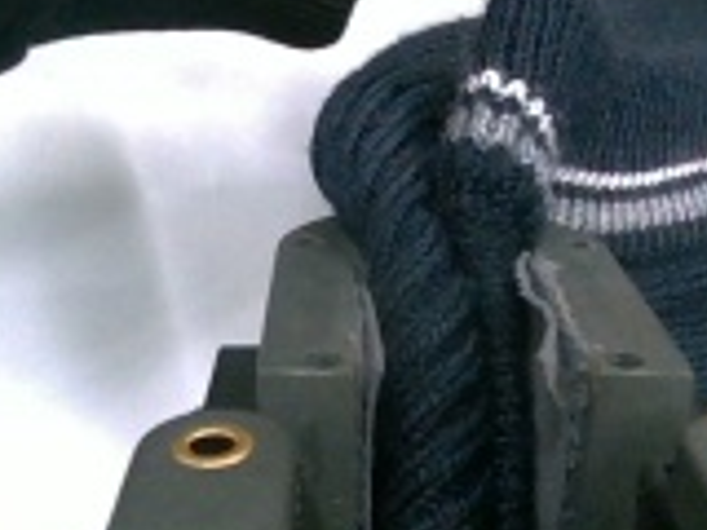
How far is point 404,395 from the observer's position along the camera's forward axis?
0.09 meters

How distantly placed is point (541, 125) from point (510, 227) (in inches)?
0.55

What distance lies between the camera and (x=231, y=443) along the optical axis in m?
0.07

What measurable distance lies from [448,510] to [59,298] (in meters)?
0.14

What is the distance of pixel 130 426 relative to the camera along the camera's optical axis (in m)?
0.19

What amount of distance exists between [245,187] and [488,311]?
139mm

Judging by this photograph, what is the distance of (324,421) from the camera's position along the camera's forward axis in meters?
0.08

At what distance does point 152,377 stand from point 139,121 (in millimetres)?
72

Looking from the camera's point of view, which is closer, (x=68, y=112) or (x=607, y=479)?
(x=607, y=479)

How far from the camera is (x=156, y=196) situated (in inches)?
8.69

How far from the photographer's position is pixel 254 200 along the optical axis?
0.23 meters

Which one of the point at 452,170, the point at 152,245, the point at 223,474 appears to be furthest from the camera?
the point at 152,245

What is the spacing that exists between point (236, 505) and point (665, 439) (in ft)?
0.12

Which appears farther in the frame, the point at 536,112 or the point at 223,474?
the point at 536,112

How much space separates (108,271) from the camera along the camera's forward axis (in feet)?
0.68

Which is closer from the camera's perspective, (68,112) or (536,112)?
(536,112)

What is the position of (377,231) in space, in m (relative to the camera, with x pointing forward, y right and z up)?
(0.099, 0.002, 0.003)

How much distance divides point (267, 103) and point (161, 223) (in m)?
0.05

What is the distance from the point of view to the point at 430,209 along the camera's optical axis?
10.1 cm

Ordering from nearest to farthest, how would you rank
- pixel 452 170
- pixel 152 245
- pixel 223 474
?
pixel 223 474
pixel 452 170
pixel 152 245

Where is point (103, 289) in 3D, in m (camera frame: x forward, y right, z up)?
(0.204, -0.053, -0.005)

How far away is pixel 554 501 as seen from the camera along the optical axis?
83mm

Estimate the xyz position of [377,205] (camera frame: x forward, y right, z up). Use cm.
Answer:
(10.0, 0.3, 0.6)
